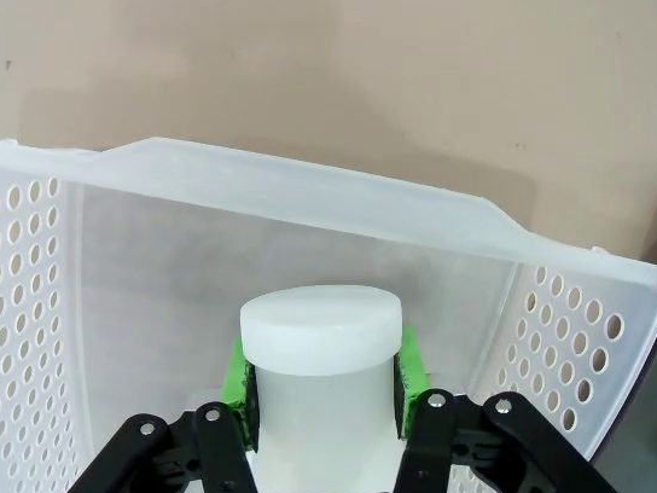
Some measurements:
How far into the scene is pixel (92, 24), counting from the camera, in m? Tell me briefly. That's 0.135 m.
How far does the camera sit from pixel (564, 326), in m? Tell me briefly. Estimated at 0.141 m.
Tell me how far it is between pixel (192, 353) and pixel (146, 441). I need it in m. Tell me briefly. About 0.087 m apart.
What's the depth of pixel (295, 157) in this frame, in m? Tell me briefly. Looks like 0.155 m.
As seen in the photo, which lies farther from the camera: pixel (192, 353) or pixel (548, 431)? Tell me briefly. It would be pixel (192, 353).
